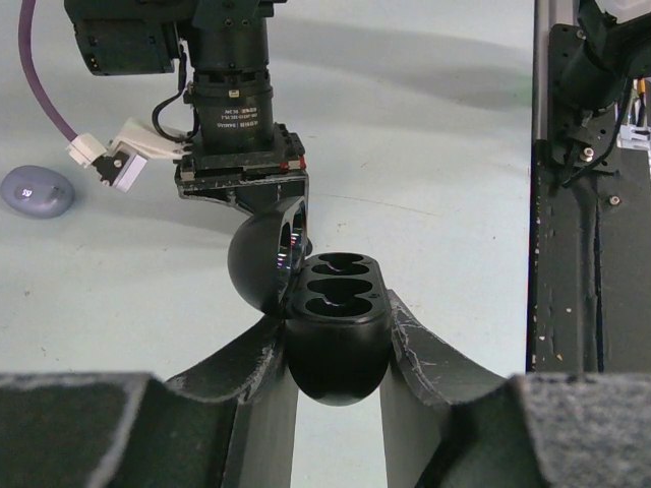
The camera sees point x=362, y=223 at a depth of 43cm.
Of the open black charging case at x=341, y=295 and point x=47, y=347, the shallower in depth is the open black charging case at x=341, y=295.
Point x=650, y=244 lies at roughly 41cm from the camera.
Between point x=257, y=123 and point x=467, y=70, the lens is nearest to point x=257, y=123.
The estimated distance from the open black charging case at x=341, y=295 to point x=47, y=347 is 38cm.
